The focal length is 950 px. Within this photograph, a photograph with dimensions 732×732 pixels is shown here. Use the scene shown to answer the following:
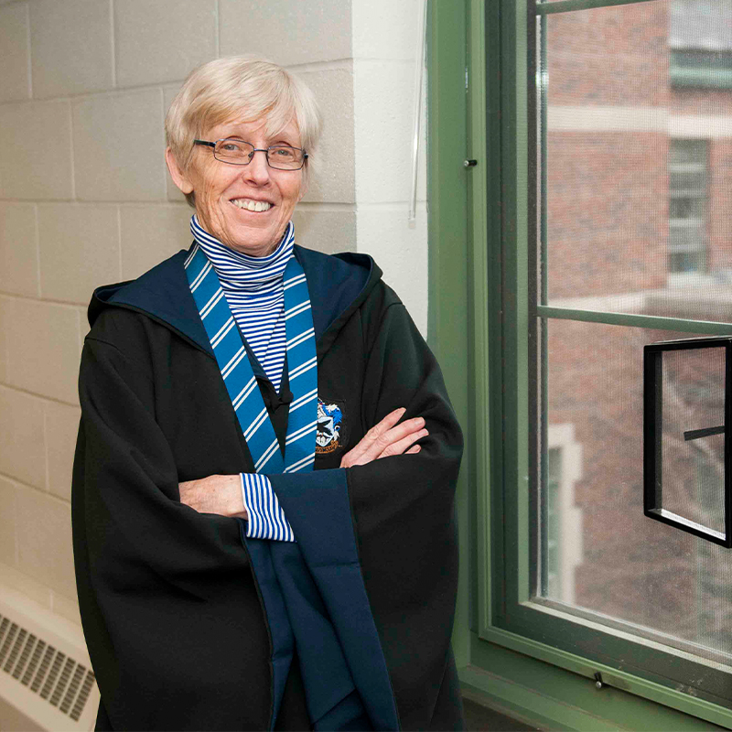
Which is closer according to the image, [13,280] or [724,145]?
[724,145]

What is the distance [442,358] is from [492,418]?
0.15 m

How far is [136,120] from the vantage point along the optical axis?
211 cm

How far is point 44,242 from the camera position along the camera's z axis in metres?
2.44

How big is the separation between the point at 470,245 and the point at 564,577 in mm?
648

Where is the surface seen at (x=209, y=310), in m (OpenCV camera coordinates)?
(-0.23, -0.08, 1.41)

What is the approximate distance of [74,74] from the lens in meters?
2.27

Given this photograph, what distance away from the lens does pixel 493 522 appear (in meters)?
1.84

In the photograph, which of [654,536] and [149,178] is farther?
[149,178]

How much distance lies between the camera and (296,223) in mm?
1831

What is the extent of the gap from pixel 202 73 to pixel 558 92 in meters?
0.63

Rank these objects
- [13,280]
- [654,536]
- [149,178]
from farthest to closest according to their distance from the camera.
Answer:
[13,280], [149,178], [654,536]

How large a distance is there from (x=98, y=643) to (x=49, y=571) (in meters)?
1.32

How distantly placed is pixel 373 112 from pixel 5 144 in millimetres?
1312

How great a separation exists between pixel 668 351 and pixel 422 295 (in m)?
0.52

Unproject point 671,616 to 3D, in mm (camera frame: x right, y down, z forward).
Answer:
(517, 424, 1604)

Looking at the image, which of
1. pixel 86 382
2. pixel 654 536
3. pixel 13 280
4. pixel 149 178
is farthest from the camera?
pixel 13 280

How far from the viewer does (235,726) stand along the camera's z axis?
1.30 meters

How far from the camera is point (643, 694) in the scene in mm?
1615

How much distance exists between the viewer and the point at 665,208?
153 cm

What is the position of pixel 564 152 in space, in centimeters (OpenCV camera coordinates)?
(35, -37, 166)

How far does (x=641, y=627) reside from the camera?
65.0 inches
